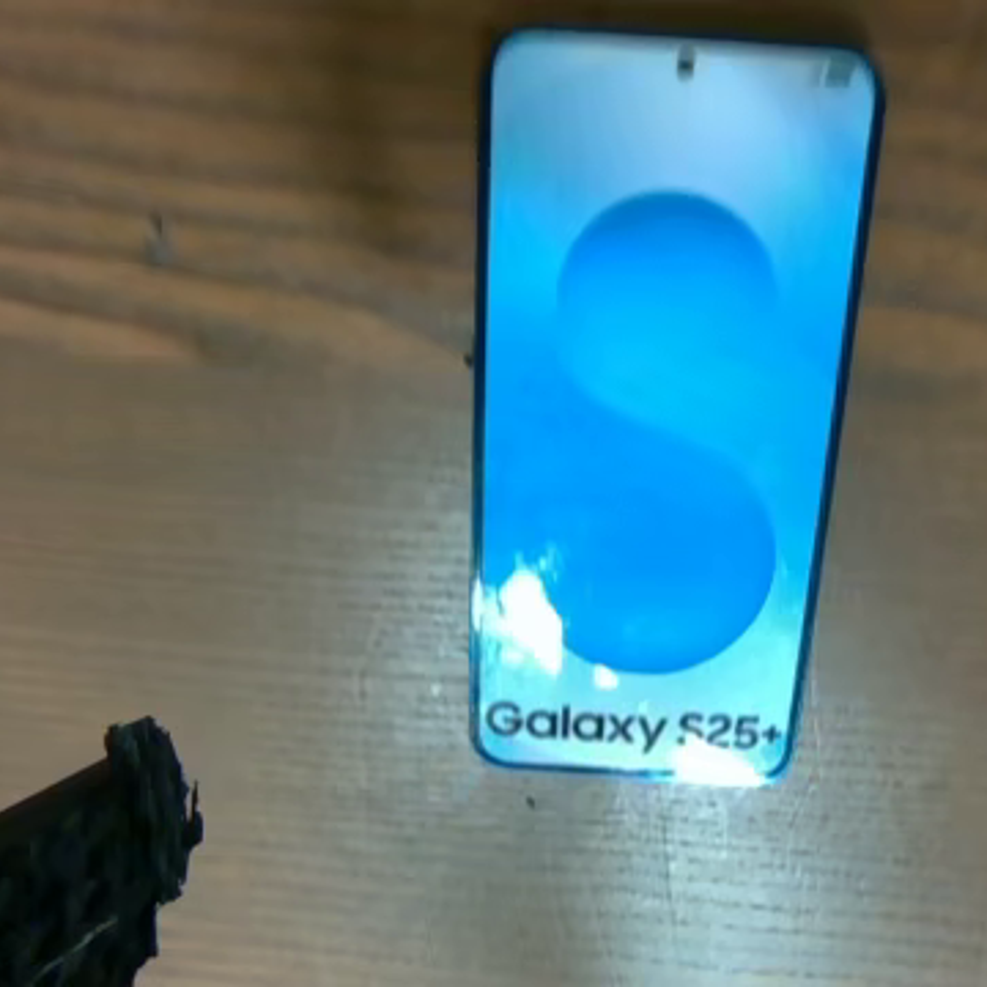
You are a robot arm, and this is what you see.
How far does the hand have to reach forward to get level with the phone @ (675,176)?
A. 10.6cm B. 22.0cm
A

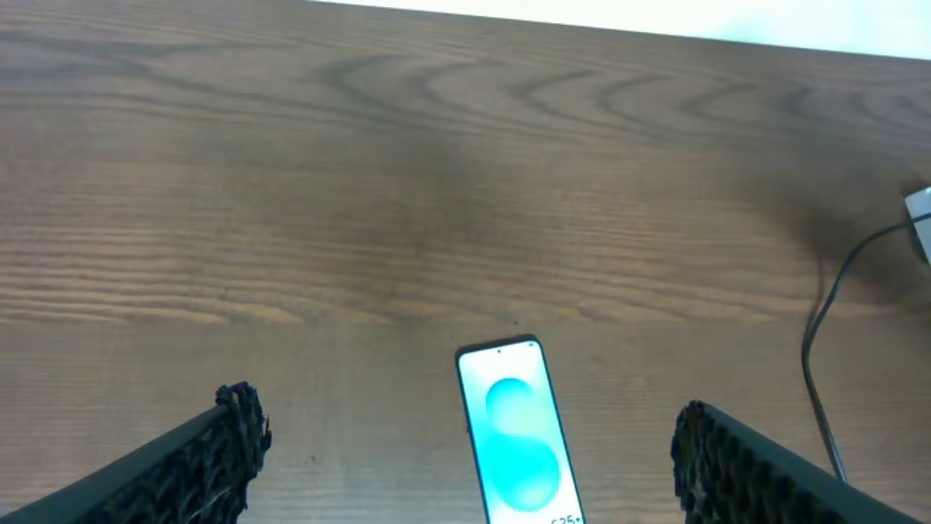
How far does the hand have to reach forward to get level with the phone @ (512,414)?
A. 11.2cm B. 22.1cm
B

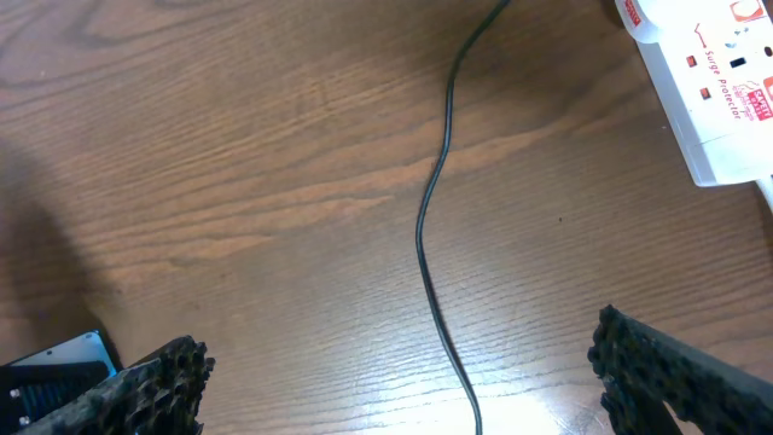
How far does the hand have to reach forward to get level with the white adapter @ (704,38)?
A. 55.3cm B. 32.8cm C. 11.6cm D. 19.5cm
D

